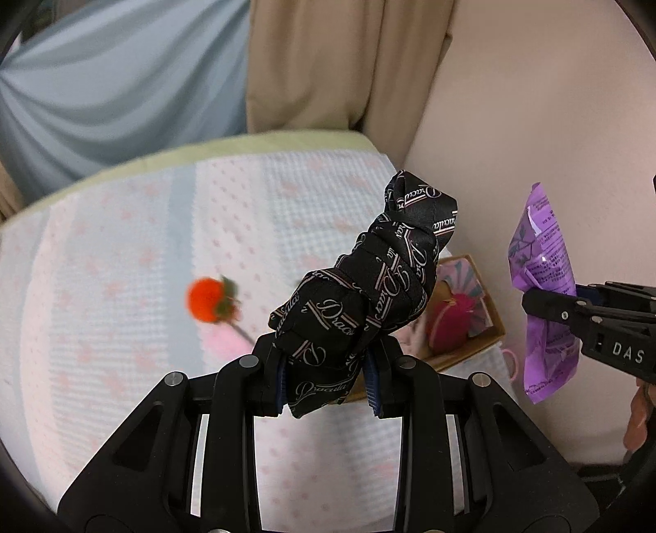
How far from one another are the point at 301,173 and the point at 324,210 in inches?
5.30

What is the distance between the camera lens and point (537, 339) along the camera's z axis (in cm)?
13.2

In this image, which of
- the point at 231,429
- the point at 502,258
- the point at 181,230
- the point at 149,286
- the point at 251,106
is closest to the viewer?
the point at 231,429

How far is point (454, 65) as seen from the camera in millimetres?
521

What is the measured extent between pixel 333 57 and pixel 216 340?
2.357 ft

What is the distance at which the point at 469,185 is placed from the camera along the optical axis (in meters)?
0.626

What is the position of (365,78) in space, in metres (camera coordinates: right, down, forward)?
(0.110, -0.521, 0.619)

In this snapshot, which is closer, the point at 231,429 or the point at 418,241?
the point at 231,429

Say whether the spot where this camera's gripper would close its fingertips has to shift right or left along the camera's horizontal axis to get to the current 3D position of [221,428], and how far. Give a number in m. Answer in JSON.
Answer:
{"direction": "left", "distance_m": 0.026}

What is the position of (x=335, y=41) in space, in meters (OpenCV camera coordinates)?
(0.018, -0.559, 0.494)

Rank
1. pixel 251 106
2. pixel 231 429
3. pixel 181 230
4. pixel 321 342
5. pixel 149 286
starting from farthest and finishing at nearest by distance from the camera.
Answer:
pixel 251 106
pixel 181 230
pixel 149 286
pixel 321 342
pixel 231 429

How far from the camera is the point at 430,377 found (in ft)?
0.222

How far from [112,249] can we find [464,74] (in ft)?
3.339

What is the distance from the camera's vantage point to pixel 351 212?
56.5 centimetres

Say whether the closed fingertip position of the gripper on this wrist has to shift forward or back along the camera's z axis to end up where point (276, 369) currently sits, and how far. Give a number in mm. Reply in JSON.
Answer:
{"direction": "back", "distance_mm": 54}

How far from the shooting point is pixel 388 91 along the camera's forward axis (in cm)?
66.9

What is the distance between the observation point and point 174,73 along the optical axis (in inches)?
22.87

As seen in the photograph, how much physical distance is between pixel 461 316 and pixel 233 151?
27.02 inches

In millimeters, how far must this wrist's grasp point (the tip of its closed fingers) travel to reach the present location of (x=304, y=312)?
49

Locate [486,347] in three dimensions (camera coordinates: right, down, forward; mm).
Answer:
(250, 150, 322)

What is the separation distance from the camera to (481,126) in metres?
0.523

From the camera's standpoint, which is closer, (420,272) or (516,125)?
(420,272)

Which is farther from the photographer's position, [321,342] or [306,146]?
[306,146]

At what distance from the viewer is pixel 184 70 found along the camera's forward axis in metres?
0.590

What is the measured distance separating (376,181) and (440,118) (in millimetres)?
322

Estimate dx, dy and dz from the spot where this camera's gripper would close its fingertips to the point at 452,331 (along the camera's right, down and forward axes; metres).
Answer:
(0.203, 0.095, 0.233)

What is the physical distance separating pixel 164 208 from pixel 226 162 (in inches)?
8.03
